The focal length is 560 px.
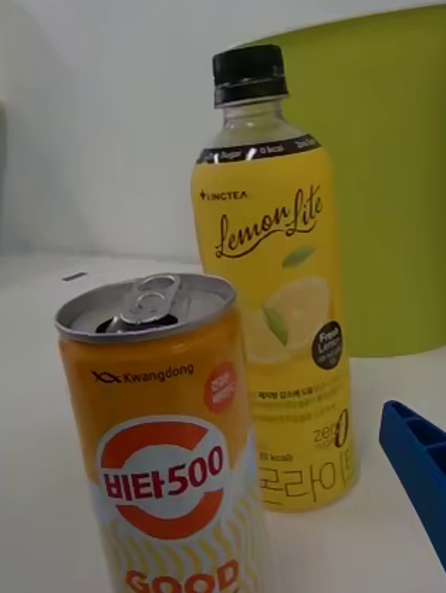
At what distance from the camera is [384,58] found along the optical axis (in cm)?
32.7

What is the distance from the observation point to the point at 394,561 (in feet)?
0.770

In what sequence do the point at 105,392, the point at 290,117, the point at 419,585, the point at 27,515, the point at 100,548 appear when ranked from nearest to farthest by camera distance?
the point at 105,392 < the point at 419,585 < the point at 100,548 < the point at 27,515 < the point at 290,117

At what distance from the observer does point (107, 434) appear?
14.3 cm

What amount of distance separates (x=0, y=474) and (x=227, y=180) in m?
0.220

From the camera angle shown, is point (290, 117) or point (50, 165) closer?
point (290, 117)

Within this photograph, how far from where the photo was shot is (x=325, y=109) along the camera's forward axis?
0.345 m

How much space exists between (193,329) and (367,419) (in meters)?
0.225

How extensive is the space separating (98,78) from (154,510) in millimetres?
698

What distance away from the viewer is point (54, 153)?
84.1 centimetres

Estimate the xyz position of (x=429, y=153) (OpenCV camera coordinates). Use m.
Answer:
(0.130, -0.091, 0.358)

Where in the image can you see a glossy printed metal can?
(172, 488)

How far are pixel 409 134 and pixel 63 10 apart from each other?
58.4cm

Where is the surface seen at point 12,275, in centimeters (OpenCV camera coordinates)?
(-30.7, -3.0, 78.8)

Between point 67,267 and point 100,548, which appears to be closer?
point 100,548

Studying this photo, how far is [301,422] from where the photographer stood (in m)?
0.248

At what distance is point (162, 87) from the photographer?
0.670 metres

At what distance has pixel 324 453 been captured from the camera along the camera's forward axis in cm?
25.6
